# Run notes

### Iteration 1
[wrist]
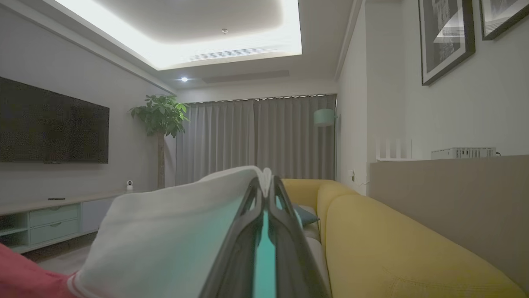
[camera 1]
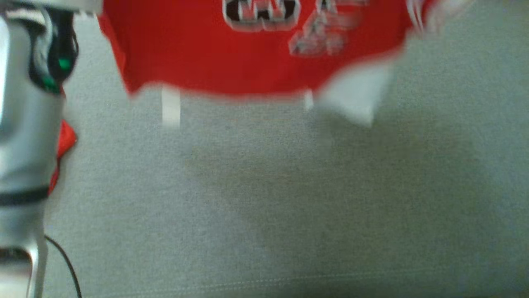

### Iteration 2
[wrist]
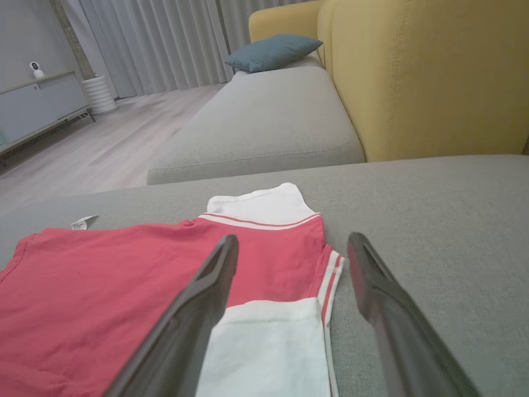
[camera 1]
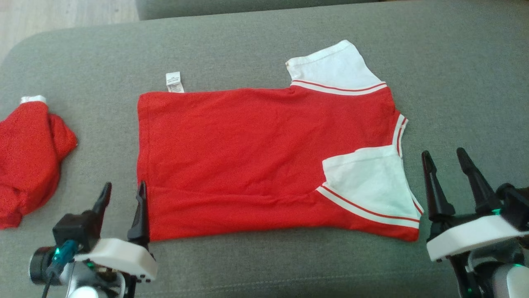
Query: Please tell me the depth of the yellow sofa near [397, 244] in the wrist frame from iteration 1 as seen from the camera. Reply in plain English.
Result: Along the camera's viewing axis, the yellow sofa near [397, 244] in the wrist frame from iteration 1 is 1.6 feet out.
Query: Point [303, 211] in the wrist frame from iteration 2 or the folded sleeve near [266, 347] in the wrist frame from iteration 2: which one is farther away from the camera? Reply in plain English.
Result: Depth comparison of point [303, 211] in the wrist frame from iteration 2 and the folded sleeve near [266, 347] in the wrist frame from iteration 2: the farther is point [303, 211] in the wrist frame from iteration 2.

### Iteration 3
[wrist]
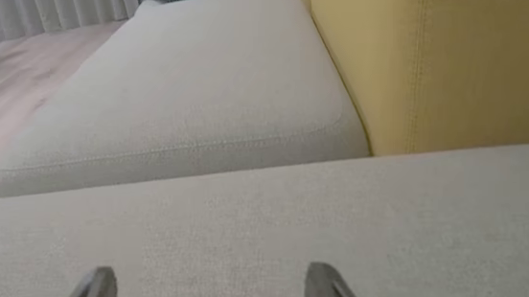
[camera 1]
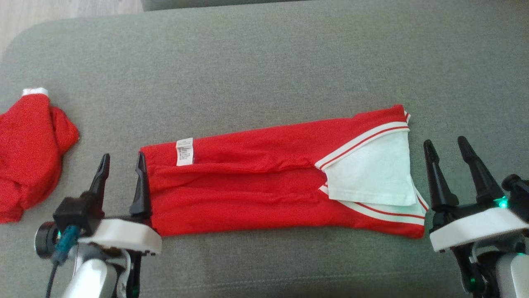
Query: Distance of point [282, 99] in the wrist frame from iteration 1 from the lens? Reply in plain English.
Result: From the look of it, point [282, 99] in the wrist frame from iteration 1 is 12.8 feet from the camera.
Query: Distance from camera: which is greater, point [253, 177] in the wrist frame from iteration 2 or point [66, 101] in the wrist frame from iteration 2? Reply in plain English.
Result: Seen from the camera, of point [253, 177] in the wrist frame from iteration 2 and point [66, 101] in the wrist frame from iteration 2 the further one is point [66, 101] in the wrist frame from iteration 2.
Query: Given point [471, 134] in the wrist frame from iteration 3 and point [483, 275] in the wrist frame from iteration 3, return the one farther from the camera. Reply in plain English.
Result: From the camera's viewpoint, the farther of point [471, 134] in the wrist frame from iteration 3 and point [483, 275] in the wrist frame from iteration 3 is point [471, 134] in the wrist frame from iteration 3.
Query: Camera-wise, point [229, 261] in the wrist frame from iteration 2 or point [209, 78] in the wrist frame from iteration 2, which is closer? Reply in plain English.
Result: Out of point [229, 261] in the wrist frame from iteration 2 and point [209, 78] in the wrist frame from iteration 2, closest to the camera is point [229, 261] in the wrist frame from iteration 2.
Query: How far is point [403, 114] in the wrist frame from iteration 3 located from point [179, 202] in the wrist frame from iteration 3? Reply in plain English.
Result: The distance of point [403, 114] in the wrist frame from iteration 3 from point [179, 202] in the wrist frame from iteration 3 is about 1.0 feet.
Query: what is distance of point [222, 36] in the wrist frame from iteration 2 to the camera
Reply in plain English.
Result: Looking through the camera, point [222, 36] in the wrist frame from iteration 2 is about 11.3 feet away.
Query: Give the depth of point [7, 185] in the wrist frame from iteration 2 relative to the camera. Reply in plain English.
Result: Point [7, 185] in the wrist frame from iteration 2 is at a depth of 6.1 feet.
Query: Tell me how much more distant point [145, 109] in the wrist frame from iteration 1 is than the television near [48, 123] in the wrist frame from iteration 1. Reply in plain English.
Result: Compared with the television near [48, 123] in the wrist frame from iteration 1, point [145, 109] in the wrist frame from iteration 1 is farther from the lens by 4.0 feet.
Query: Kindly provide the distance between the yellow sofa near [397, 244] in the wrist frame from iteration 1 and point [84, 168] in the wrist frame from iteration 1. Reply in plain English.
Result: Between the yellow sofa near [397, 244] in the wrist frame from iteration 1 and point [84, 168] in the wrist frame from iteration 1, the distance is 10.3 feet.
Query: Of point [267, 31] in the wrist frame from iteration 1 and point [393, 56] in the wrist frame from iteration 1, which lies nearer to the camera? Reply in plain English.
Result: Looking at point [267, 31] in the wrist frame from iteration 1 and point [393, 56] in the wrist frame from iteration 1, the camera sits closer to point [393, 56] in the wrist frame from iteration 1.
